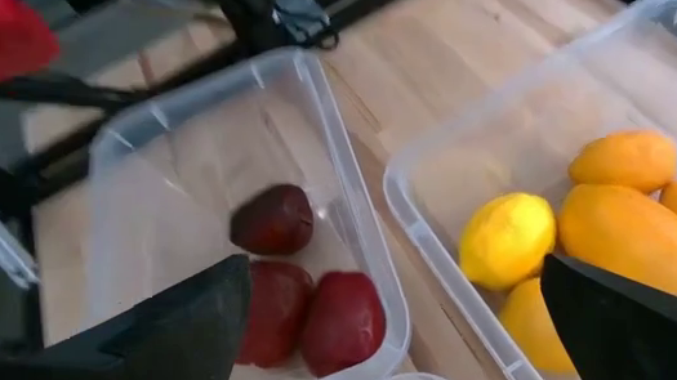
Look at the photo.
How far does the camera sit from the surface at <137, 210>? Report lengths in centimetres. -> 49.8
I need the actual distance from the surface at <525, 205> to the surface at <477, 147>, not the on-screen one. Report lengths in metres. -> 0.119
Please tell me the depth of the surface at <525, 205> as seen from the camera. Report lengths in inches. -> 12.2
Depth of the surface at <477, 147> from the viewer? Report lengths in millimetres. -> 416
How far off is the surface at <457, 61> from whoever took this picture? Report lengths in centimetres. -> 47.8
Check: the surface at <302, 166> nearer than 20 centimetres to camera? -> no
